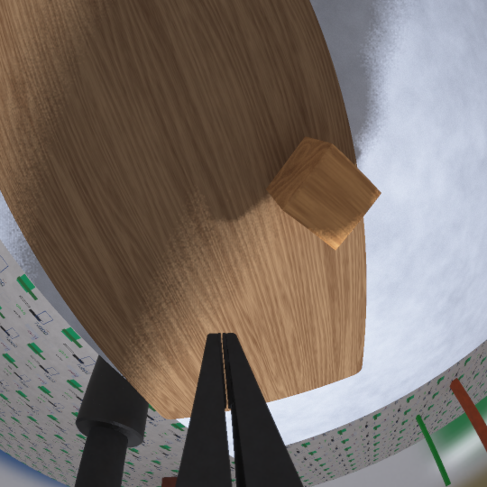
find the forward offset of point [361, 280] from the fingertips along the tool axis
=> 7.1 centimetres
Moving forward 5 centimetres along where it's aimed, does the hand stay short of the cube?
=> no
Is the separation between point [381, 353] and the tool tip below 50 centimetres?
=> yes
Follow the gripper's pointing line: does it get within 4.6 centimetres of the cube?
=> no
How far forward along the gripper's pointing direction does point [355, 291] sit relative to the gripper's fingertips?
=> 7.1 centimetres
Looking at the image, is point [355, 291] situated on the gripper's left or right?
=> right
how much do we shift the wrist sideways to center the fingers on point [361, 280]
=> right 11.6 centimetres
